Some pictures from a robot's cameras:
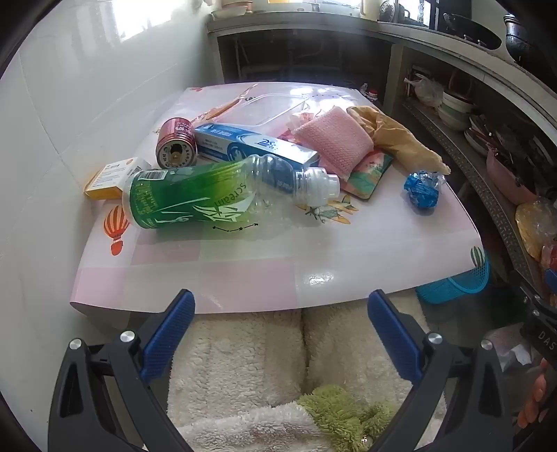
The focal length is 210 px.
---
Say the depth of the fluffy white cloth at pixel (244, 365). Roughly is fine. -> 170 mm
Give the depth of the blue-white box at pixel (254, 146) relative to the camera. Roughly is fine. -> 244 mm
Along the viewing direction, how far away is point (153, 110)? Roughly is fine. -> 471 mm
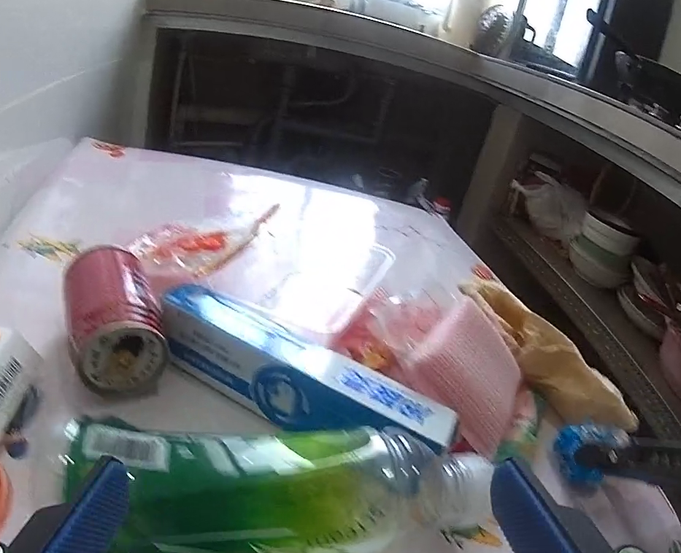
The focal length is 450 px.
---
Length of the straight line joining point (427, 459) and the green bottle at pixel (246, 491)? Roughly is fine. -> 92 mm
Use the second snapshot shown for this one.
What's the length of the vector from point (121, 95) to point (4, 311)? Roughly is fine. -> 860 mm
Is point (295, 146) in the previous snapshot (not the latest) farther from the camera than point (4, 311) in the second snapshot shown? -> No
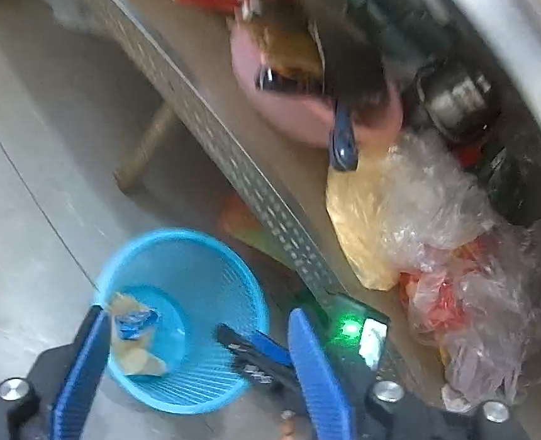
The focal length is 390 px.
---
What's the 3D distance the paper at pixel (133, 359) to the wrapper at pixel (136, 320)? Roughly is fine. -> 70 mm
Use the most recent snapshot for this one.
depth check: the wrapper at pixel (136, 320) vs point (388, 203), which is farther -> The wrapper at pixel (136, 320)
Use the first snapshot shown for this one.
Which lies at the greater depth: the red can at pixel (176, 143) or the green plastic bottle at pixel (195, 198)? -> The red can
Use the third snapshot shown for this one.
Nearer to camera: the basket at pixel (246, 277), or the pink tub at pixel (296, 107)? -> The pink tub
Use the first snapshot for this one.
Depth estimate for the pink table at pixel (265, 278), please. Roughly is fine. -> 197 mm
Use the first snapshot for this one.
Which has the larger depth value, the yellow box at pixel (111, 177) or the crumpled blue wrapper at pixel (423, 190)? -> The yellow box
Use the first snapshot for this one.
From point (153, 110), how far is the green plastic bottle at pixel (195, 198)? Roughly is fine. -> 521 mm
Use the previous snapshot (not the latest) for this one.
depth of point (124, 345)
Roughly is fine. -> 240 mm
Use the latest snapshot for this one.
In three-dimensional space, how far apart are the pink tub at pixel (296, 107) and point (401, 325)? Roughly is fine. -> 323 mm
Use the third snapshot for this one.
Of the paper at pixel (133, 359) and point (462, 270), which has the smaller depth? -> Point (462, 270)
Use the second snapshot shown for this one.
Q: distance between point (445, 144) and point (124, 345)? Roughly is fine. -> 1549 mm
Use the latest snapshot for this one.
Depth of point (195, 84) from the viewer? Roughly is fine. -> 455 mm
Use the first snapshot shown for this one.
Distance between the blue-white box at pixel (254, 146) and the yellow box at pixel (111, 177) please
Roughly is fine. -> 243 mm
